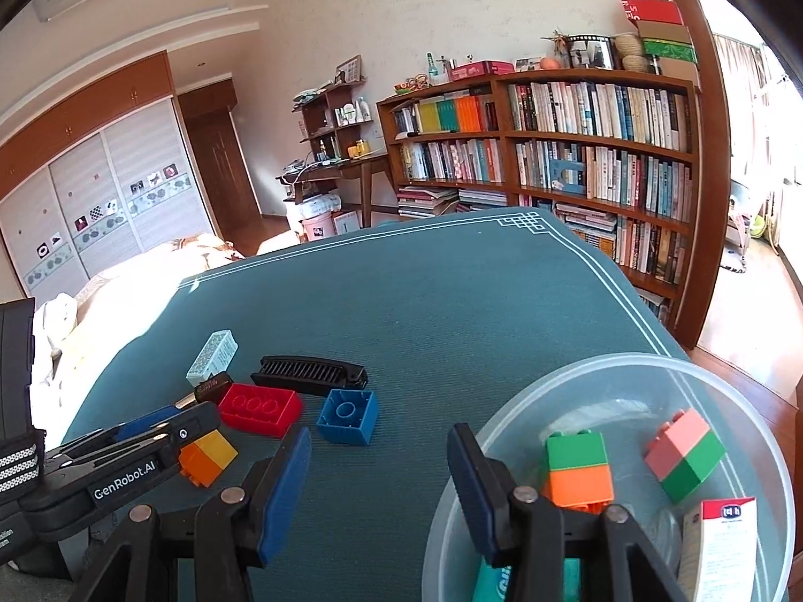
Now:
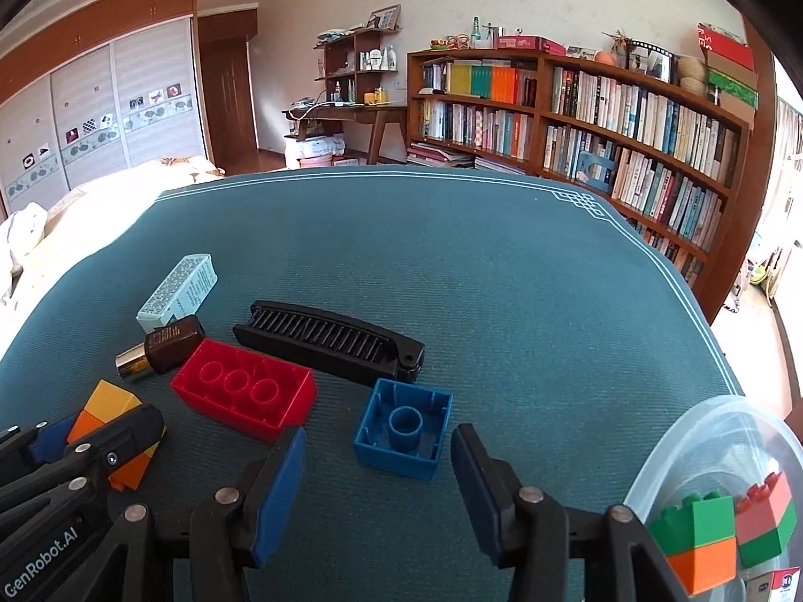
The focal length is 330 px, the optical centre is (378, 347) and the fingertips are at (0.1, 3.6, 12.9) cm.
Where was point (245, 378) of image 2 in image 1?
[258, 402]
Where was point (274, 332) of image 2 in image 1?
[276, 374]
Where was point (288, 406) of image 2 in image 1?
[282, 412]
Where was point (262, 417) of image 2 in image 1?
[268, 420]
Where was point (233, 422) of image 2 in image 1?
[253, 428]
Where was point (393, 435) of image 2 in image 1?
[338, 418]
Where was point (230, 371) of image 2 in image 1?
[249, 399]
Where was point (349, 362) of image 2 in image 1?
[319, 384]
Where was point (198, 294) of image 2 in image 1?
[225, 358]
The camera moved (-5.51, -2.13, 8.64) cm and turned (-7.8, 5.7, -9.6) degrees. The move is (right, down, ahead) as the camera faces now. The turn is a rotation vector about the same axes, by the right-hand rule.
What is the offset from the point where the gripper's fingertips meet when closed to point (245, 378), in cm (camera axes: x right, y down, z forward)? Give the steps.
In image 1: (258, 402)
Lens distortion: small
Without the rotation = (258, 402) rotated by (7.8, -5.7, 9.6) degrees = (217, 334)
Disparity in y = 334 − 378 = -44 px
Pixels from centre = 334 − 347 = -13 px
Depth = (focal length × move down − pixels from centre × move ahead) / disparity = (330 × (-2.13) − (-13) × 8.64) / (-44) = (-702.9 − (-112.32)) / (-44) = -590.58 / (-44) = 13.4 cm
Right of the camera ≈ -5.7 cm
Down from the camera ≈ 1.4 cm
From the fingertips = (right, down, depth) − fingertips = (-5.7, 1.4, 13.4) − (0.1, 3.6, 12.9) = (-5.8, -2.2, 0.5) cm
Between the fingers? no
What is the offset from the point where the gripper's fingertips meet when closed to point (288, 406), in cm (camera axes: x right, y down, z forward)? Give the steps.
In image 1: (282, 412)
Lens distortion: small
Without the rotation = (282, 412) rotated by (7.8, -5.7, 9.6) degrees = (241, 348)
Disparity in y = 348 − 406 = -58 px
Pixels from centre = 348 − 347 = 1 px
Depth = (focal length × move down − pixels from centre × move ahead) / disparity = (330 × (-2.13) − 1 × 8.64) / (-58) = (-702.9 − 8.64) / (-58) = -711.54 / (-58) = 12.3 cm
Right of the camera ≈ -3.5 cm
Down from the camera ≈ 2.3 cm
From the fingertips = (right, down, depth) − fingertips = (-3.5, 2.3, 12.3) − (0.1, 3.6, 12.9) = (-3.6, -1.3, -0.6) cm
Between the fingers? maybe
